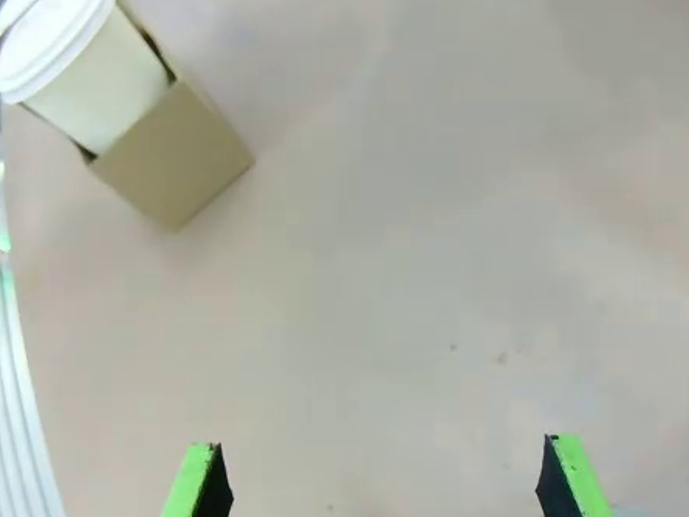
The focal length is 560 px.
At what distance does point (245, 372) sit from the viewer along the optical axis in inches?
12.76

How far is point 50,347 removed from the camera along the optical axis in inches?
15.93

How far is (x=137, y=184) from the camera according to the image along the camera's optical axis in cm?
35.8

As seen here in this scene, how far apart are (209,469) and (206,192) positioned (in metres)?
0.293

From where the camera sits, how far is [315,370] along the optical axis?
30.8 cm

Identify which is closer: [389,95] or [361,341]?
[361,341]

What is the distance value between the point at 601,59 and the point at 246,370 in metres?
0.301

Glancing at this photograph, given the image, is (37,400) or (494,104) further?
(37,400)

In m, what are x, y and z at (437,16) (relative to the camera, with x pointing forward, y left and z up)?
(0.403, -0.069, 0.187)

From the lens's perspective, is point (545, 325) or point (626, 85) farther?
point (626, 85)

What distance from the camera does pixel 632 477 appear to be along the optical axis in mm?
221

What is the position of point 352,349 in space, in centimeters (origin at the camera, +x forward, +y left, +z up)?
(30.5, -0.4, -4.9)

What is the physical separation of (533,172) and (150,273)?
0.267 meters

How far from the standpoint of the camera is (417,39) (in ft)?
1.307

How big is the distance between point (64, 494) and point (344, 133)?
0.318 metres

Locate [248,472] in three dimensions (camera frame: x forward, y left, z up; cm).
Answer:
(29.5, 5.4, -11.8)

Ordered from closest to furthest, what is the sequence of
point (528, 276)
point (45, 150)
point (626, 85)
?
point (528, 276) < point (626, 85) < point (45, 150)

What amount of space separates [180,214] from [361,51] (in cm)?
18.2

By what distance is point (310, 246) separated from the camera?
0.347m

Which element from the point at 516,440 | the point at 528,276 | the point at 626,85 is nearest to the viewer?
the point at 516,440

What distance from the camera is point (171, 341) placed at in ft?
1.170

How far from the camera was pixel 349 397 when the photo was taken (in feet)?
0.961

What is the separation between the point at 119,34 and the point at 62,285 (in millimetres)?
228
